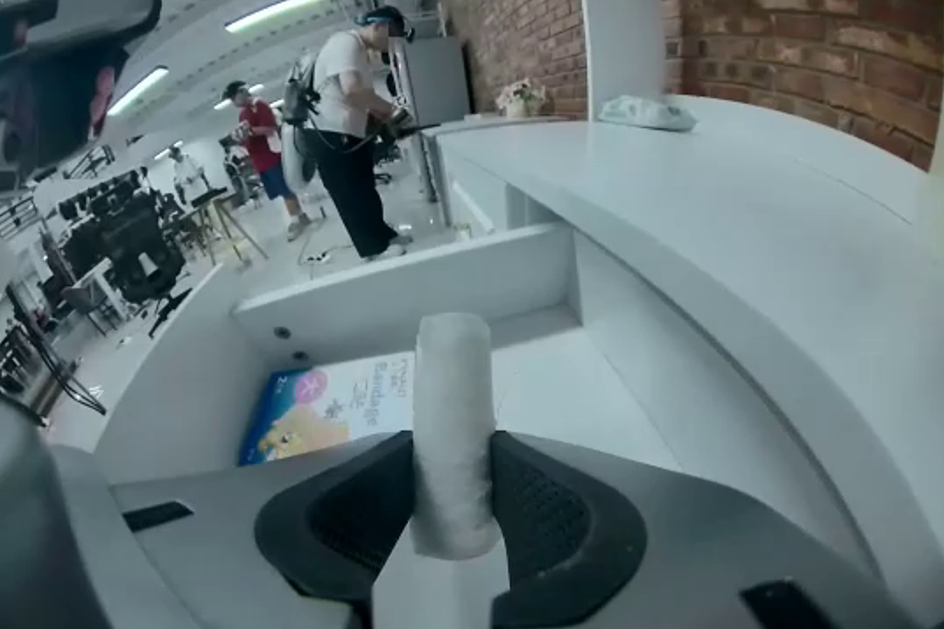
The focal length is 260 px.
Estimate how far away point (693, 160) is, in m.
0.19
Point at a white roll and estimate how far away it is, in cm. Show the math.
Location: (452, 429)
Edge pixels: (413, 436), (491, 436)
Apparent span = 491 - 413 = 78 px
Real span ≈ 3.1 cm
Depth = focal length × real span / apparent span = 260 × 3.1 / 78 = 10.3 cm
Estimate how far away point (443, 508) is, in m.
0.09
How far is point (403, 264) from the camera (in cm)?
18.5
